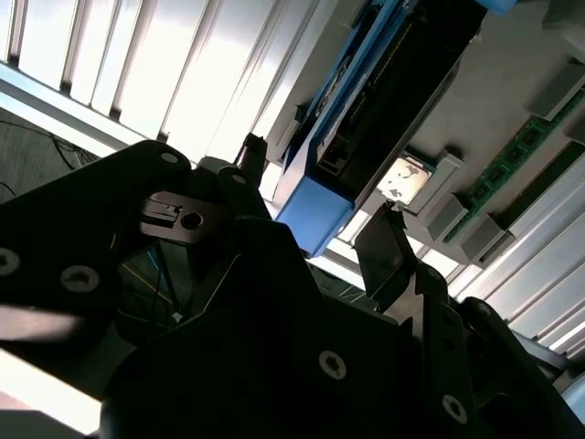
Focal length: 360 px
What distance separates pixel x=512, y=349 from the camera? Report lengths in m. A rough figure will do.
Looks like 0.11 metres.
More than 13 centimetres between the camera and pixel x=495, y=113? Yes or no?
Yes.
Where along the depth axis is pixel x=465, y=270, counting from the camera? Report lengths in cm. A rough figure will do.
Around 32 centimetres.
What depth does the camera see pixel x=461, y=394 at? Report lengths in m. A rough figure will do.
Estimated at 0.07 metres.
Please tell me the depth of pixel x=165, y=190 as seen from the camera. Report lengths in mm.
Looks like 100 millimetres.
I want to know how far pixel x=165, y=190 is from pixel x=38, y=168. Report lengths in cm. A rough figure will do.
140 centimetres
